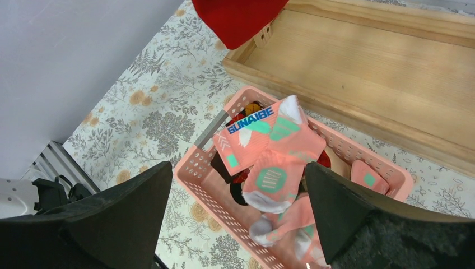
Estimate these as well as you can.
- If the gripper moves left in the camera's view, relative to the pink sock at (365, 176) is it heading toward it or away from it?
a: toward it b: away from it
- b
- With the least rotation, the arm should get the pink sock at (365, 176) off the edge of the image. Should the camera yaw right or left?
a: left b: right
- a
